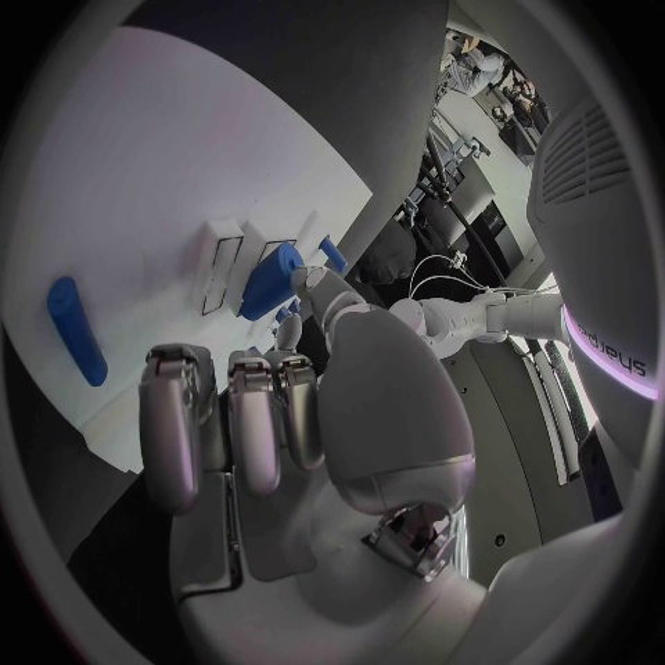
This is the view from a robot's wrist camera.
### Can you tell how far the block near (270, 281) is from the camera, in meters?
0.129 m

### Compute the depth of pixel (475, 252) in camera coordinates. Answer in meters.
2.288 m

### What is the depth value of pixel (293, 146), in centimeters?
9.4 cm

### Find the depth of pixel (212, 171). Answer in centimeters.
6.6 cm

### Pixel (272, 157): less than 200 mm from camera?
Yes

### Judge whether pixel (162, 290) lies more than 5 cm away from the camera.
Yes

